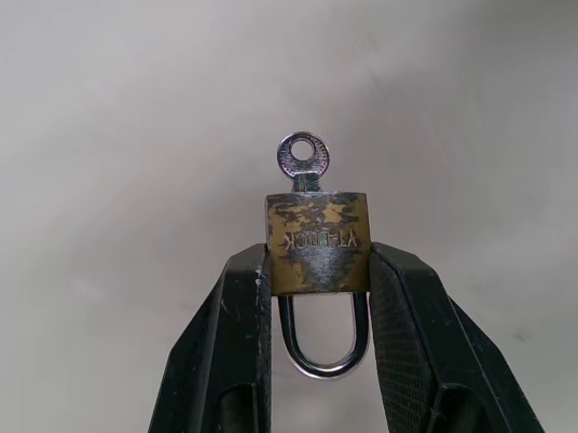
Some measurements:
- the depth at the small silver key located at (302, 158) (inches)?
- about 4.2 inches
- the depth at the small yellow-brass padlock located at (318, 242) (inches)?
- about 3.7 inches
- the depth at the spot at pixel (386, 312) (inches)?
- about 3.2 inches
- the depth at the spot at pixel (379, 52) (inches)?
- about 6.3 inches
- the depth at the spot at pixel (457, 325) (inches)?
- about 2.6 inches
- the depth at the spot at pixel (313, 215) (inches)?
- about 3.8 inches
